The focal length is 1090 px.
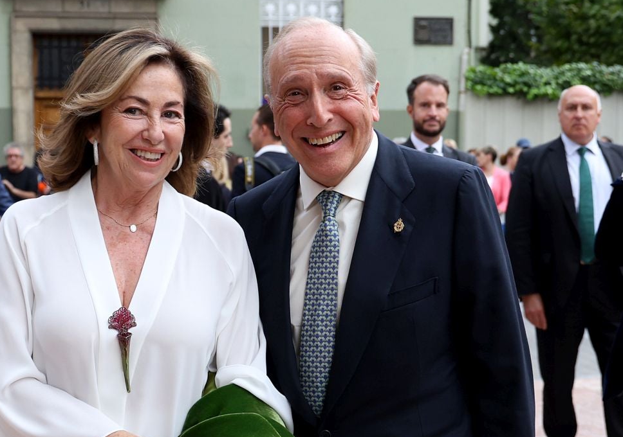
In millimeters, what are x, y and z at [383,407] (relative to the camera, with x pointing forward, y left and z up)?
(2423, -162, -423)

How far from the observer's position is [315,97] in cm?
248

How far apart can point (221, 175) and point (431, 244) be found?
3.45m

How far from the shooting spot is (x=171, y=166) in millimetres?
2604

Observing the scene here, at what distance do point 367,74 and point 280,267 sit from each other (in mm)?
494

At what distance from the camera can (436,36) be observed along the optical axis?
17.6 m

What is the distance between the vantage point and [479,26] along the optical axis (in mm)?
40824

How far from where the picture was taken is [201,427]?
90.1 inches

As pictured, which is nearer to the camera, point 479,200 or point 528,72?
point 479,200

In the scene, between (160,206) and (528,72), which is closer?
(160,206)

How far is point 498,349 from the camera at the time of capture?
244 cm

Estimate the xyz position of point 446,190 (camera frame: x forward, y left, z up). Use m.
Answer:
(2.53, -0.31, 0.06)

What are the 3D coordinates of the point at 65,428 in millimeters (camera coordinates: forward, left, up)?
(2279, 517, -443)

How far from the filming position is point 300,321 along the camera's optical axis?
8.27ft

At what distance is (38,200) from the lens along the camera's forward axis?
252 cm

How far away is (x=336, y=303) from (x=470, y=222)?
1.17 feet

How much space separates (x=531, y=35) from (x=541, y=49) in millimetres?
8046

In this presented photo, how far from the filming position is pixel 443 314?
2.47m

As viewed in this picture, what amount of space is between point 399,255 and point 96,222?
69 cm

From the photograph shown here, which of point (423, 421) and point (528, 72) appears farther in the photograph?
point (528, 72)

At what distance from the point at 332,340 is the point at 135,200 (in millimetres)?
573
